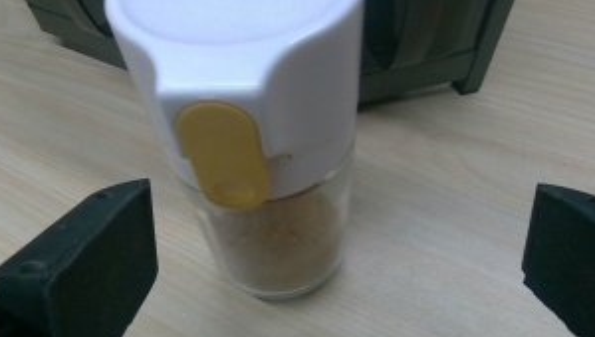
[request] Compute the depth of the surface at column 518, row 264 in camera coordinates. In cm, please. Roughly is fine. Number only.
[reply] 19
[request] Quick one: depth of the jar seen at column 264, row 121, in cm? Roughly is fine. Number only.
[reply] 9
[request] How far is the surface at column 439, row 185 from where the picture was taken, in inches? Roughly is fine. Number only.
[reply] 9
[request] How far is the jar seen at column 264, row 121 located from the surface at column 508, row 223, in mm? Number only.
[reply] 164
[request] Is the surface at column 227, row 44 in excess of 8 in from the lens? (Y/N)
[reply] N.
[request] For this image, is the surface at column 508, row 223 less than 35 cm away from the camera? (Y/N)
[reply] Y.
